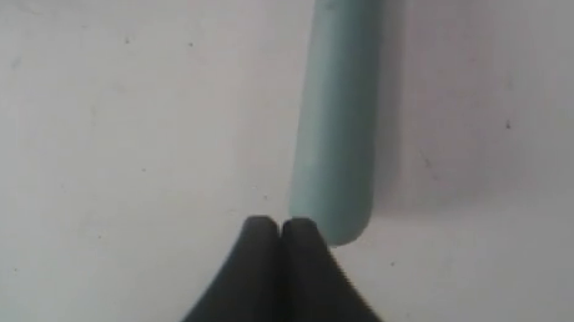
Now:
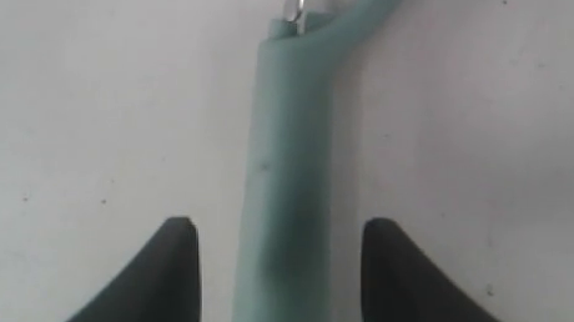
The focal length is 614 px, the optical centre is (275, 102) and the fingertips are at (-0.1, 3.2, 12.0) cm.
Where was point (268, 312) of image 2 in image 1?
[334, 113]
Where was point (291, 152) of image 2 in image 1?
out of view
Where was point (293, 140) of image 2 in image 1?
out of view
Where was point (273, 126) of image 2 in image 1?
out of view
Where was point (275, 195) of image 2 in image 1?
[338, 29]
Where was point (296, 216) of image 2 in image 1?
[357, 43]
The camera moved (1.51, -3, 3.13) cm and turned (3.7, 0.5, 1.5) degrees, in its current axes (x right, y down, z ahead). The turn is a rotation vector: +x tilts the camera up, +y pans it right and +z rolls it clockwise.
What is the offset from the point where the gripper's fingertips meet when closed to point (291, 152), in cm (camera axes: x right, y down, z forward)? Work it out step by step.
In image 1: out of view, so can't triangulate
Estimated depth ≈ 13.6 cm
Right of the camera = (x - centre x) * depth / focal length = (291 - 275) * 13.6 / 614 = 0.4 cm
Down from the camera = (y - centre y) * depth / focal length = (152 - 102) * 13.6 / 614 = 1.1 cm
Offset = (right, down, depth) - fingertips = (0.4, 1.1, 13.6) - (-0.1, 3.2, 12.0) = (0.5, -2.1, 1.6) cm
Between the fingers? no
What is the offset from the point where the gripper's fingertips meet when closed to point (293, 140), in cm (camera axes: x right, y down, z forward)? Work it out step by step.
In image 1: out of view, so can't triangulate
Estimated depth ≈ 13.6 cm
Right of the camera = (x - centre x) * depth / focal length = (293 - 275) * 13.6 / 614 = 0.4 cm
Down from the camera = (y - centre y) * depth / focal length = (140 - 102) * 13.6 / 614 = 0.8 cm
Offset = (right, down, depth) - fingertips = (0.4, 0.8, 13.6) - (-0.1, 3.2, 12.0) = (0.5, -2.4, 1.6) cm
Between the fingers? no
